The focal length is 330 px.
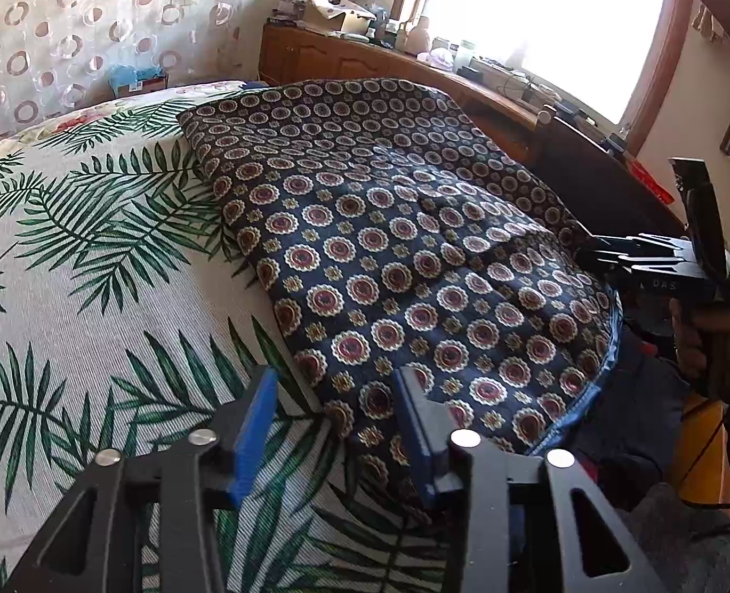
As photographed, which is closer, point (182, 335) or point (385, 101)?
point (182, 335)

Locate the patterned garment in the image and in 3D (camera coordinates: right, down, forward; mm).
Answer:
(395, 235), at (16, -30, 164)

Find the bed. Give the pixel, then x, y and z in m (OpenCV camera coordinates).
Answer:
(74, 310), at (-0.132, 0.007, 0.108)

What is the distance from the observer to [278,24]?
1.439 m

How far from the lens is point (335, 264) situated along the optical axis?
5.75 inches

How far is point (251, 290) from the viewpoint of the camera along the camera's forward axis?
14.6cm

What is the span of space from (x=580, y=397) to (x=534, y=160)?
680mm

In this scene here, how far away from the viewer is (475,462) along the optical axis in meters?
0.065

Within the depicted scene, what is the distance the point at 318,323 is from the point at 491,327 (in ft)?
0.261

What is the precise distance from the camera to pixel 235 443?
0.069 meters

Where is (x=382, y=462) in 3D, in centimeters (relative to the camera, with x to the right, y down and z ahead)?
(0.7, 5.7, 10.4)

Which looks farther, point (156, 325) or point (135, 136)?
point (135, 136)

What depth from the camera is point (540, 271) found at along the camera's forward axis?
179 mm

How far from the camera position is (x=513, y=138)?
99.8 cm

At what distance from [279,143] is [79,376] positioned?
0.187 m

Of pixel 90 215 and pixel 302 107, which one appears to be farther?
pixel 302 107

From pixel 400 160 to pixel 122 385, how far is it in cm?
23.1

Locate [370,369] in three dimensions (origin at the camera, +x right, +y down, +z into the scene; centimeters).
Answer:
(0.2, 2.7, 12.2)

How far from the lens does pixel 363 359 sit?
124mm
